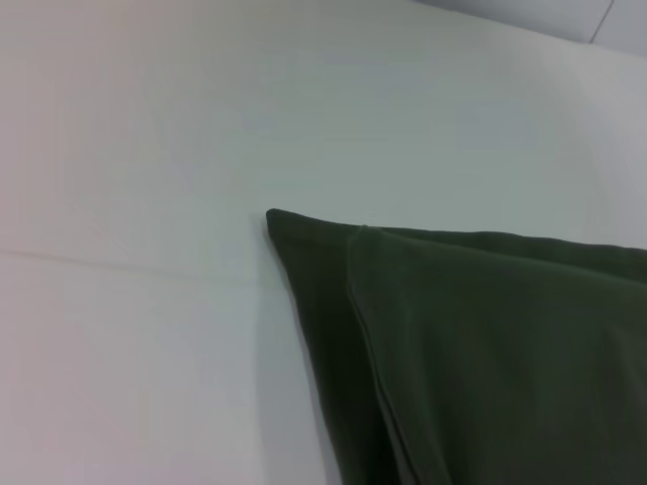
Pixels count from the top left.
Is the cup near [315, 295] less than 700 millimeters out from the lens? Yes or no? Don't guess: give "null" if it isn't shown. null
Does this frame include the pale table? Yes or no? Yes.
